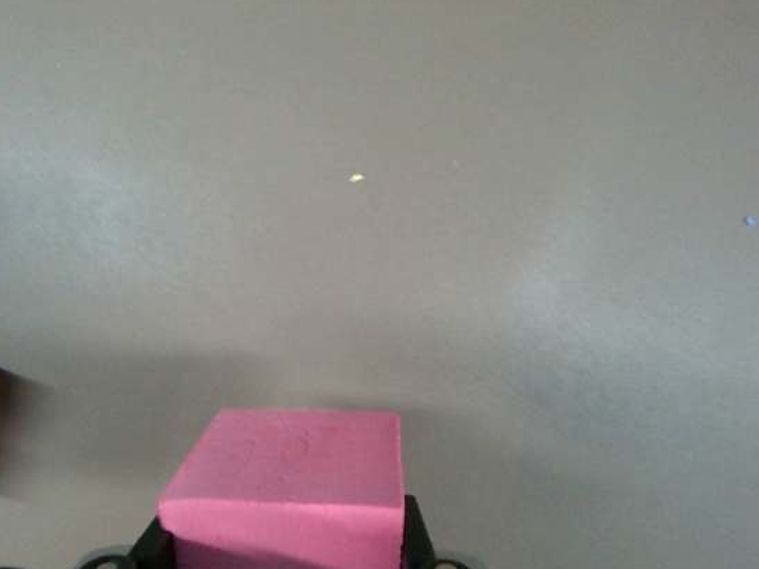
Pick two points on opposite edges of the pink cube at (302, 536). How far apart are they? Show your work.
True size ≈ 5.5 cm
Edge pixels: (175, 536), (401, 536)
Apparent size = 401 − 175 = 226 px
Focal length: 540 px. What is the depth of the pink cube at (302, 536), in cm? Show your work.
Distance from the camera = focal length × true size / apparent size = 540 × 5.5 / 226 = 13.1 cm
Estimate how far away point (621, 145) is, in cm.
26.3
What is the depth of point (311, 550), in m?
0.129
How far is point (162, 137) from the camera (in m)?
0.258
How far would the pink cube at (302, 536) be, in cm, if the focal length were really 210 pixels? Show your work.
Distance from the camera = focal length × true size / apparent size = 210 × 5.5 / 226 = 5.1 cm
